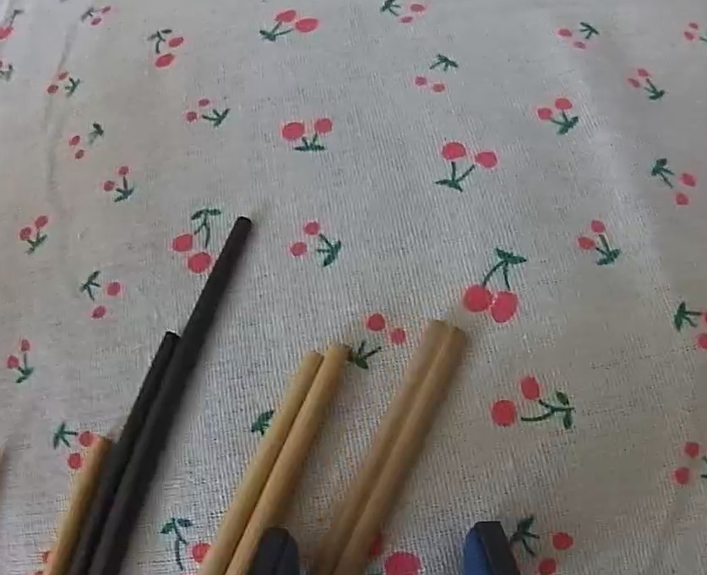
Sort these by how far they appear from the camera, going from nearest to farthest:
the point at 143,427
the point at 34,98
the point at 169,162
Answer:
1. the point at 143,427
2. the point at 169,162
3. the point at 34,98

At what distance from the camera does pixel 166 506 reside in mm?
129

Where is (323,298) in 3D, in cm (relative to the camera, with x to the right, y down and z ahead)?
(-0.7, 0.3, 14.4)

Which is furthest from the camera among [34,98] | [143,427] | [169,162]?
[34,98]

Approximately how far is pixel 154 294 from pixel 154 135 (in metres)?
0.051

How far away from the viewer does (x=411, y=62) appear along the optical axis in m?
0.170

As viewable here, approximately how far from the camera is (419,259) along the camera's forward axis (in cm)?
14.5

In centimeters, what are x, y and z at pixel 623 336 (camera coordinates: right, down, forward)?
(6.0, 1.0, 13.0)

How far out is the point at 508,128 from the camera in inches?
6.17

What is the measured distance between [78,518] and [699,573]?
5.49 inches

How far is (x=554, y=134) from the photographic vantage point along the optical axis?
154 millimetres

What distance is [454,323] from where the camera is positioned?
0.450 ft

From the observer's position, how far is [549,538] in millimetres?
115

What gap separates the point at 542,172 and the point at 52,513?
147 mm

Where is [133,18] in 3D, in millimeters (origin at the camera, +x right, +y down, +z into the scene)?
(-77, -97, 197)

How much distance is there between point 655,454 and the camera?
0.118 metres

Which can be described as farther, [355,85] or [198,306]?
[355,85]

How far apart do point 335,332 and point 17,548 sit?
97 mm

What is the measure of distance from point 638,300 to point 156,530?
0.122 meters

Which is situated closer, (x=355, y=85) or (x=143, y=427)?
(x=143, y=427)

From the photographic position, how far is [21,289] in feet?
0.521

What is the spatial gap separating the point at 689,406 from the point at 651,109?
0.272ft

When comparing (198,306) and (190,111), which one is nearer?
(198,306)
